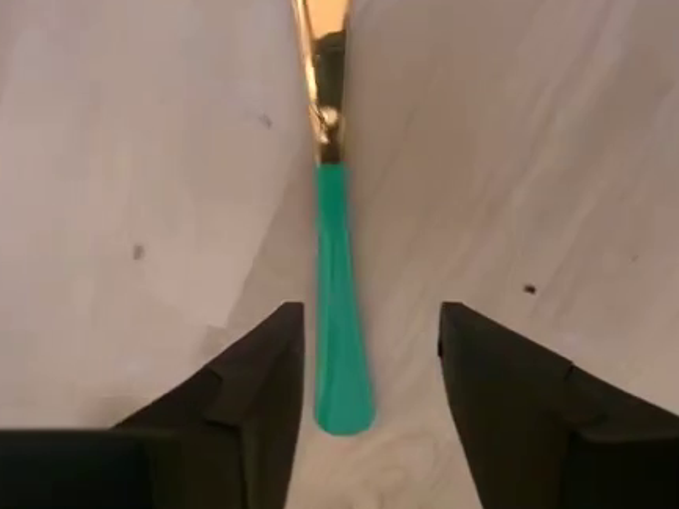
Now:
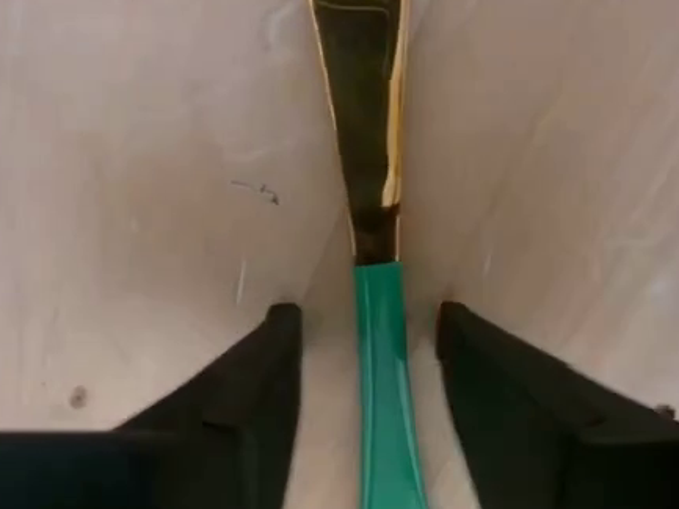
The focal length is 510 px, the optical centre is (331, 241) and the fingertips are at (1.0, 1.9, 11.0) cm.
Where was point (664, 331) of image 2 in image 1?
[522, 232]
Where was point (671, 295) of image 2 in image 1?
[528, 206]
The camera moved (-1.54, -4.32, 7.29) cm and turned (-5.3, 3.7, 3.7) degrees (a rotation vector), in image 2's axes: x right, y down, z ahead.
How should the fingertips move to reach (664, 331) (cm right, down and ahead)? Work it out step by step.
Same point in image 1: (522, 232)
Lens distortion: small
With the camera's turn undone = (522, 232) rotated by (5.3, -3.7, -3.7) degrees = (484, 174)
Parallax in x = 484 − 664 = -180 px
Pixels from centre = 484 − 331 = 153 px
Depth = (focal length × move right − pixels from centre × move ahead) ÷ parallax = (510 × (-1.54) − 153 × 7.29) ÷ (-180) = (-785.4 − 1115.37) ÷ (-180) = -1900.77 ÷ (-180) = 10.6 cm
Right of the camera = (x − centre x) × depth ÷ focal length = (664 − 331) × 10.6 ÷ 510 = 6.9 cm
Down from the camera = (y − centre y) × depth ÷ focal length = (331 − 241) × 10.6 ÷ 510 = 1.9 cm
From the fingertips = (right, down, depth) − fingertips = (6.9, 1.9, 10.6) − (1.0, 1.9, 11.0) = (5.9, 0.0, -0.4) cm
Between the fingers? no
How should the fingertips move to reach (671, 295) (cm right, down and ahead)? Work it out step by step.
Same point in image 1: (528, 206)
Lens distortion: small
With the camera's turn undone = (528, 206) rotated by (5.3, -3.7, -3.7) degrees = (489, 148)
Parallax in x = 489 − 671 = -182 px
Pixels from centre = 489 − 331 = 158 px
Depth = (focal length × move right − pixels from centre × move ahead) ÷ parallax = (510 × (-1.54) − 158 × 7.29) ÷ (-182) = (-785.4 − 1151.82) ÷ (-182) = -1937.22 ÷ (-182) = 10.6 cm
Right of the camera = (x − centre x) × depth ÷ focal length = (671 − 331) × 10.6 ÷ 510 = 7.1 cm
Down from the camera = (y − centre y) × depth ÷ focal length = (295 − 241) × 10.6 ÷ 510 = 1.1 cm
From the fingertips = (right, down, depth) − fingertips = (7.1, 1.1, 10.6) − (1.0, 1.9, 11.0) = (6.1, -0.8, -0.4) cm
Between the fingers? no
